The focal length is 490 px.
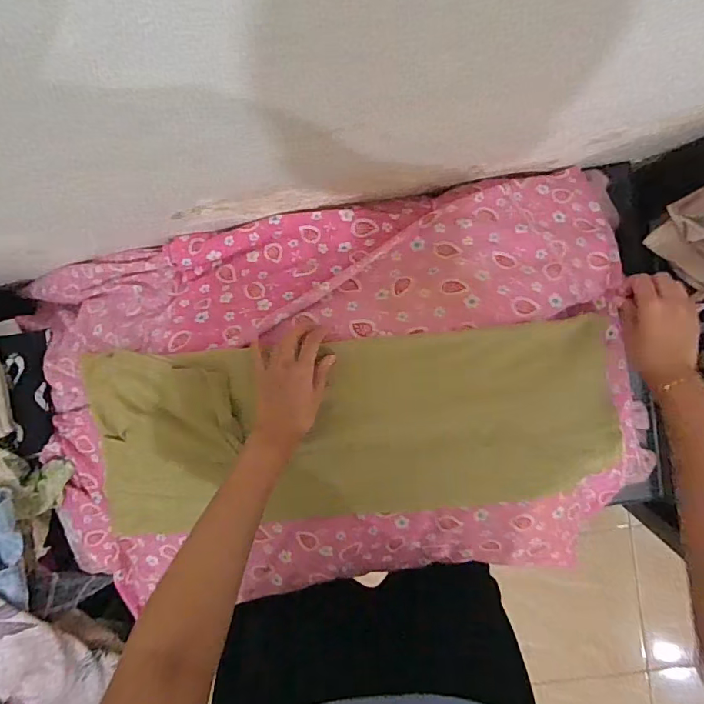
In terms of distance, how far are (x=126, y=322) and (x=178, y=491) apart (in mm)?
231

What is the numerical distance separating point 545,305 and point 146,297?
20.15 inches

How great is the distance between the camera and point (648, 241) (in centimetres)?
61.5

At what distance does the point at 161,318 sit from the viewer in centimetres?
63.0

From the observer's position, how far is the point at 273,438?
454 mm

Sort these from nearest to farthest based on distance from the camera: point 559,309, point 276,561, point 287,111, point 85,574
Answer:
point 287,111 → point 559,309 → point 276,561 → point 85,574

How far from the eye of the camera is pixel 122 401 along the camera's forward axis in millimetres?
577

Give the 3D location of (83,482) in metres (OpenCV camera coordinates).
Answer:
(-0.369, 0.180, 0.663)

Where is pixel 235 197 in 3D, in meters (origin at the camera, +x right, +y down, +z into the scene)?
(-0.124, -0.164, 0.526)

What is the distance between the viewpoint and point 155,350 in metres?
0.595

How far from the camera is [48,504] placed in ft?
2.173

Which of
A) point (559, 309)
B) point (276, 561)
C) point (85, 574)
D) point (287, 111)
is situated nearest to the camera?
point (287, 111)

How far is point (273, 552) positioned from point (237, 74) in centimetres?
53.4

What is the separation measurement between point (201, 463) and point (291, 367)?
0.560ft

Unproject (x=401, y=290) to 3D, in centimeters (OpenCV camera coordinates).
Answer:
(5.7, -7.0, 56.6)

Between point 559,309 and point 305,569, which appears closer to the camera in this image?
point 559,309

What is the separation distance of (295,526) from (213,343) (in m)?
0.250

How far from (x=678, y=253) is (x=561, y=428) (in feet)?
0.825

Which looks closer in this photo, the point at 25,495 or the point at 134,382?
the point at 134,382

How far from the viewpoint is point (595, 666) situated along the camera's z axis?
1.082 meters

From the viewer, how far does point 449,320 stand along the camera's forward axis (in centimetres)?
54.3

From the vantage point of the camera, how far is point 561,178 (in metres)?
0.645
